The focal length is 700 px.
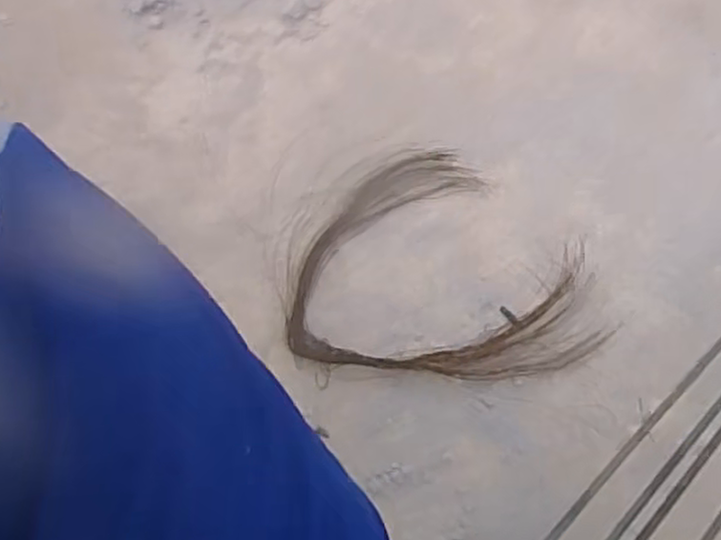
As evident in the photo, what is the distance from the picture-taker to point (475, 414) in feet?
3.049

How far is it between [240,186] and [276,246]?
0.423 ft

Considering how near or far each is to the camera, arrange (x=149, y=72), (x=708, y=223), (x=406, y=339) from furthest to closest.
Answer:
1. (x=149, y=72)
2. (x=708, y=223)
3. (x=406, y=339)

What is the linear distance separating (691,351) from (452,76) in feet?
2.091

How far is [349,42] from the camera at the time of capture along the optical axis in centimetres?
131.1

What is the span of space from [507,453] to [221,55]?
80.7 cm

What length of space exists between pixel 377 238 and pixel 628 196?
41.5cm

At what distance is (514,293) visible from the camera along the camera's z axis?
1.026m

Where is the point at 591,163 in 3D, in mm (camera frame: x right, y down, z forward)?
(381, -175, 1157)

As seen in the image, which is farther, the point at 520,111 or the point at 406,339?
the point at 520,111

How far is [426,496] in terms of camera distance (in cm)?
89.5

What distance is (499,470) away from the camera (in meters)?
0.906

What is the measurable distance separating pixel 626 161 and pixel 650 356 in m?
0.358

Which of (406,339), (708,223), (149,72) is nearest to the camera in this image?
(406,339)

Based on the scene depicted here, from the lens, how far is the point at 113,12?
1250 mm

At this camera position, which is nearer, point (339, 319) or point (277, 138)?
point (339, 319)

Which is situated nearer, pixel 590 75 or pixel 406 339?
pixel 406 339

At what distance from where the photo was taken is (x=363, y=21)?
1.359 meters

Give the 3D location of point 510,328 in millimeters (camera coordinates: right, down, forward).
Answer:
(210, 82, 985)

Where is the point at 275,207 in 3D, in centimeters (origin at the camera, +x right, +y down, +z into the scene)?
(-13.0, -9.5, 107.3)

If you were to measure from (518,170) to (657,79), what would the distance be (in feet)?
1.129

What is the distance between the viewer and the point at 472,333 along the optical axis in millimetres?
977

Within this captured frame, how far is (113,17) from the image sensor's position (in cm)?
124.5
